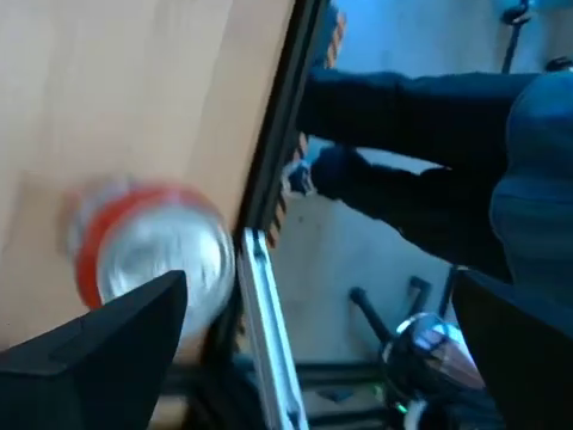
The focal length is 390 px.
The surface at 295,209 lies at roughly 127.5 centimetres from the camera.
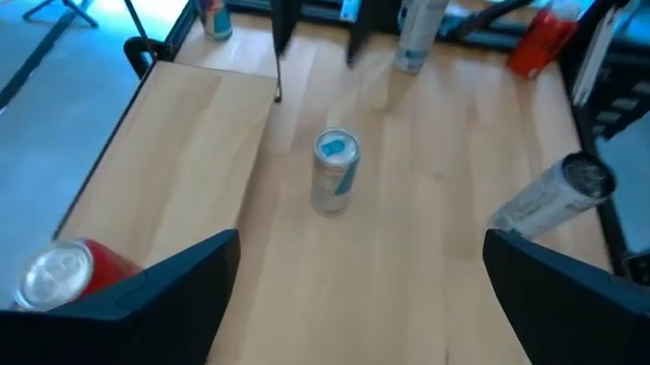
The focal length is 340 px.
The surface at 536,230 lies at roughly 40.3 centimetres from the camera.
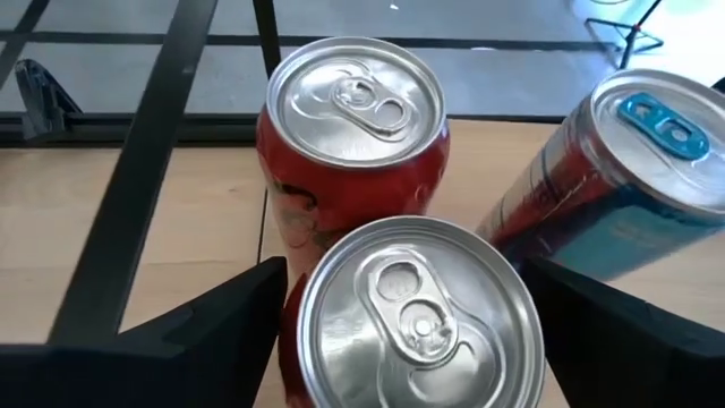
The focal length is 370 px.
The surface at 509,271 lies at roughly 8.0 centimetres from the camera.
